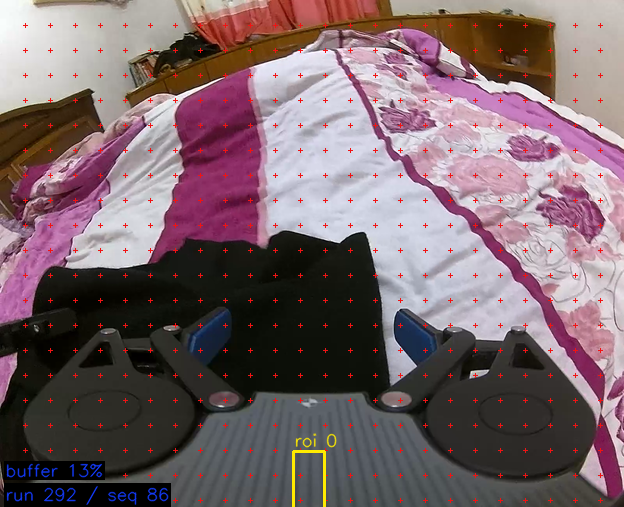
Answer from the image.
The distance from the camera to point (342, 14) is 1.923 m.
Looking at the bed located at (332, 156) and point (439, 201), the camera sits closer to point (439, 201).
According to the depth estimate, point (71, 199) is 0.764 m from the camera.
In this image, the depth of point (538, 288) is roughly 0.203 m.
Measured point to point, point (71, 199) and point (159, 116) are 0.493 m apart.
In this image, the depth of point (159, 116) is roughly 0.642 m.
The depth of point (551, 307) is 0.186 m.
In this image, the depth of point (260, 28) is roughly 2.104 m.
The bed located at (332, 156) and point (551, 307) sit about 0.371 m from each other.
